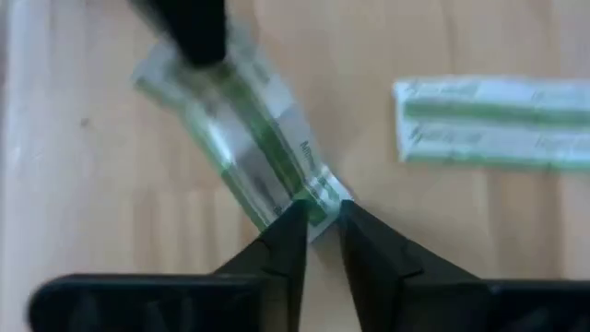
Query: What direction, left or right, puts the gripper in line with the narrow green-white strip sachet at (263, 138)?
Result: left
